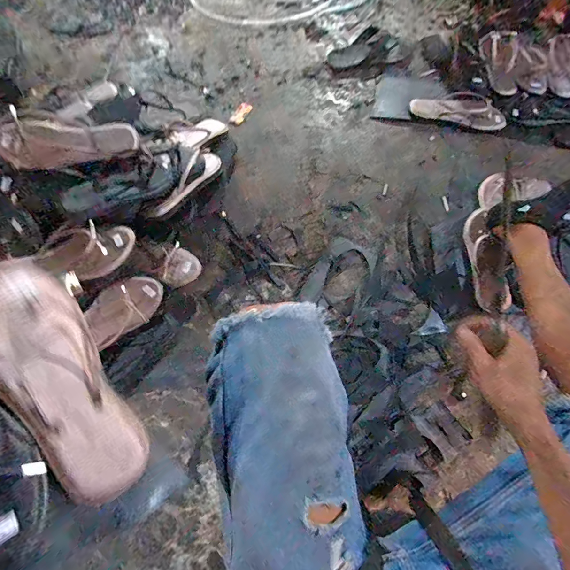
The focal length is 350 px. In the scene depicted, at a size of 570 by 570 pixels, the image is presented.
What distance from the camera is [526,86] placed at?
0.966 meters

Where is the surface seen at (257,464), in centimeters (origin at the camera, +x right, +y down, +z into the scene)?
(-2.5, 16.7, 32.3)

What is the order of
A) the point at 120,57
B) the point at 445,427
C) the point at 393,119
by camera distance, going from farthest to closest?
the point at 120,57 > the point at 393,119 > the point at 445,427

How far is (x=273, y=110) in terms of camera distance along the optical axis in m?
0.973

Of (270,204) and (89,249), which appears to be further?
(270,204)

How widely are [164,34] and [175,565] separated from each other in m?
1.357

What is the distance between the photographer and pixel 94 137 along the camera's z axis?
670mm

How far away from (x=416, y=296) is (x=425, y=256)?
0.097 m

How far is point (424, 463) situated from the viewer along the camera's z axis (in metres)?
0.619

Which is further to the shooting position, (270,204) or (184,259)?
(270,204)

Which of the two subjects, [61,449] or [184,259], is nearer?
[61,449]

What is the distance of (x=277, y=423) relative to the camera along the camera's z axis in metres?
0.323

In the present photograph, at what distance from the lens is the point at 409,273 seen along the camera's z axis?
754 millimetres

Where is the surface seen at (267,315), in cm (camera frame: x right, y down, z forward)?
(-1.6, 3.0, 34.1)

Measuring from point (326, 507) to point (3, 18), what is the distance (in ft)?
5.097

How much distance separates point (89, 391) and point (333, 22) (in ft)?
4.164

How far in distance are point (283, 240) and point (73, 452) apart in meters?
0.594

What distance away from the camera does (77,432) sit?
30.9 cm

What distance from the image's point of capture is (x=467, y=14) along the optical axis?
1075 millimetres

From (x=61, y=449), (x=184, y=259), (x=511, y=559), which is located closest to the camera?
(x=61, y=449)

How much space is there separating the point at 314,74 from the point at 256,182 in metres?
0.426

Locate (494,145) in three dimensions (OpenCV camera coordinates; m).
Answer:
(0.547, -0.364, 0.892)

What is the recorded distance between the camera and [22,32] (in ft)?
3.541
